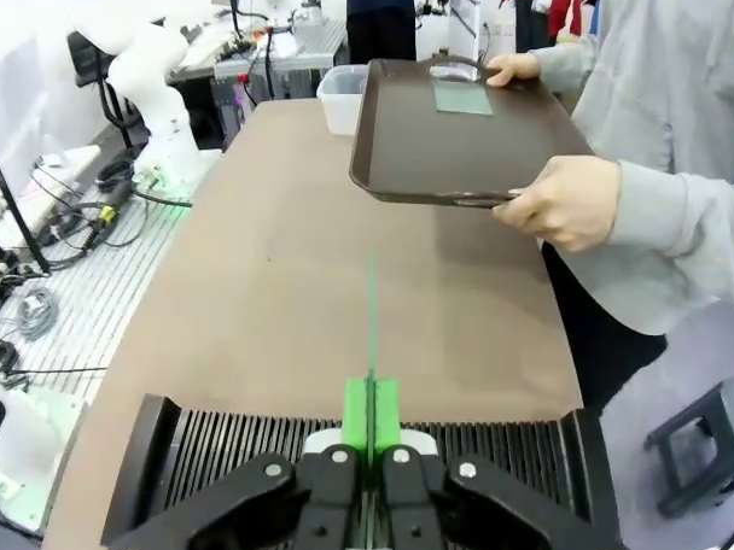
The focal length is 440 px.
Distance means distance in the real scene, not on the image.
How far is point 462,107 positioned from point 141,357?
1.807 feet

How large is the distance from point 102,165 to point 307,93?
160.7 cm

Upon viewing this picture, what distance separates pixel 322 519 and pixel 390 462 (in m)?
0.027

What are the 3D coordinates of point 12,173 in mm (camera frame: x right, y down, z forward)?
(-908, -272, 819)

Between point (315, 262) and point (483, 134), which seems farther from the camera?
point (315, 262)

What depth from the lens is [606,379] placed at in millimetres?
645

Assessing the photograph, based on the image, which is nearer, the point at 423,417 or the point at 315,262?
the point at 423,417

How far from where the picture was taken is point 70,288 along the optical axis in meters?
0.809

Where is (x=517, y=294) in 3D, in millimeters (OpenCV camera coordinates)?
(204, 26, 563)

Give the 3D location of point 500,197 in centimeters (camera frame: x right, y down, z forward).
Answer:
(12.6, -7.4, 39.3)

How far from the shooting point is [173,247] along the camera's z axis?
2.195ft

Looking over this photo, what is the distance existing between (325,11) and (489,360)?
8.901ft

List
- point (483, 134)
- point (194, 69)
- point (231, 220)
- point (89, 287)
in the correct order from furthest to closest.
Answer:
point (194, 69)
point (89, 287)
point (231, 220)
point (483, 134)

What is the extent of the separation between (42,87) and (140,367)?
121.7 centimetres

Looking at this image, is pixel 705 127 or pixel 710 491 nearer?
pixel 705 127

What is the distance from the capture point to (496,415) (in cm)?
43.7

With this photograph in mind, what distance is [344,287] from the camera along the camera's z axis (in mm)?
584

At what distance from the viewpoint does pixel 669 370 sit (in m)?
1.396

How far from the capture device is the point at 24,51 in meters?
0.886

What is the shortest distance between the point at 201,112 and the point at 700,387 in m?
3.118

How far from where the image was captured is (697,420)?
1.201m

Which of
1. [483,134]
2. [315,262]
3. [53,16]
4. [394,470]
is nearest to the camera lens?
[394,470]

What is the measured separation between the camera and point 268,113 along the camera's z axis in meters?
1.029
